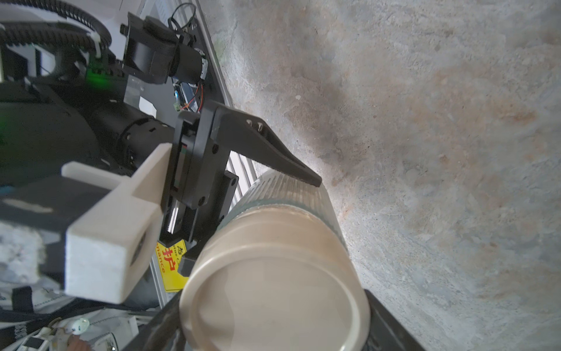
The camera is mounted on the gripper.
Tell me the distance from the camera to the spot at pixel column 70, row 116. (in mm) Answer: 149 mm
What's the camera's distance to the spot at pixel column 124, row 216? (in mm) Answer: 84 mm
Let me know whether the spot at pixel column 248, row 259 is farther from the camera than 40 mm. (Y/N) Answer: Y
